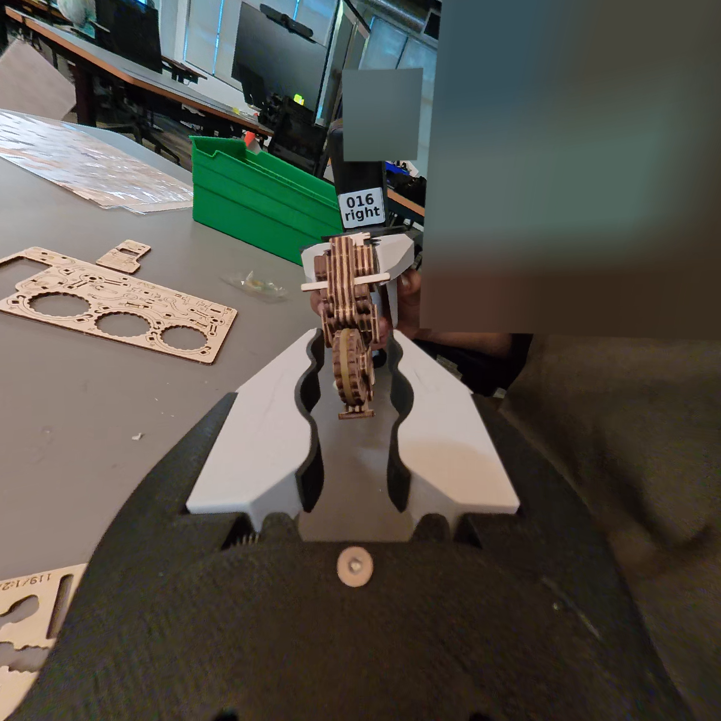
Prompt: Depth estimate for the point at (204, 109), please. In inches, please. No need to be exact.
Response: 79

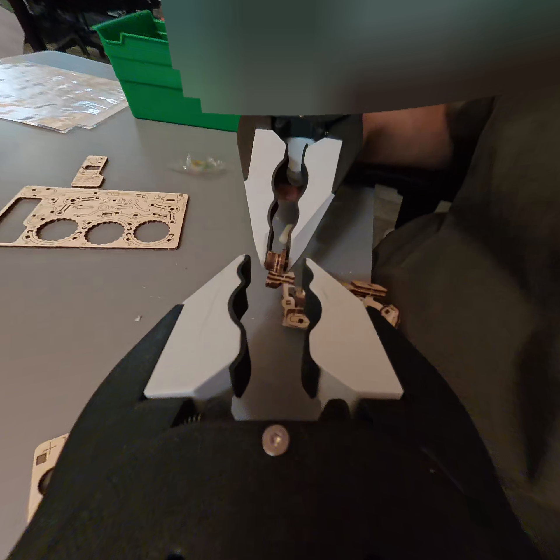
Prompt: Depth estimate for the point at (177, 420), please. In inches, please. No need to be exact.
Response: 2

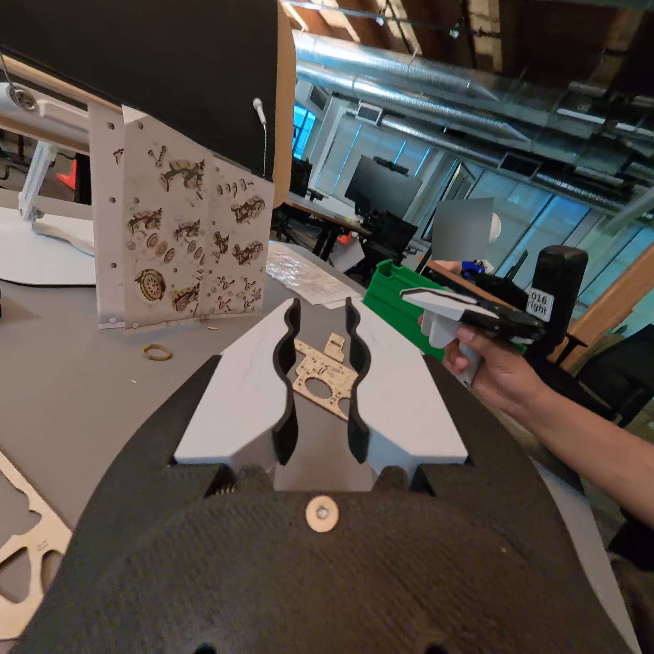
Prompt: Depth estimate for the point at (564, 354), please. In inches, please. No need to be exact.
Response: 82

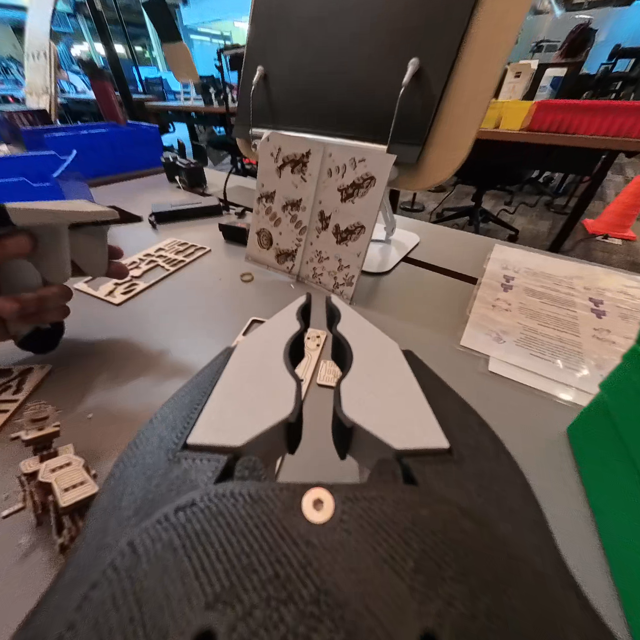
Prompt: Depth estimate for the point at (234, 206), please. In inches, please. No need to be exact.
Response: 24

